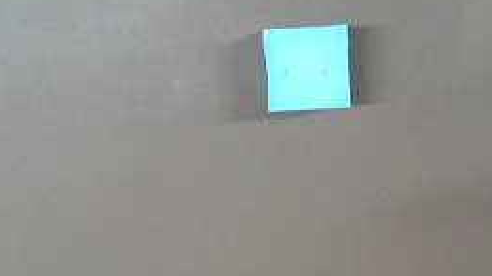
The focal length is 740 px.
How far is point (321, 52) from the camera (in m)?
0.570
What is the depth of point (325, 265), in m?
0.624
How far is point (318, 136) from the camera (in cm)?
59.8
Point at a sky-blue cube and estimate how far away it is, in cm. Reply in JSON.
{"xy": [304, 56], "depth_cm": 57.1}
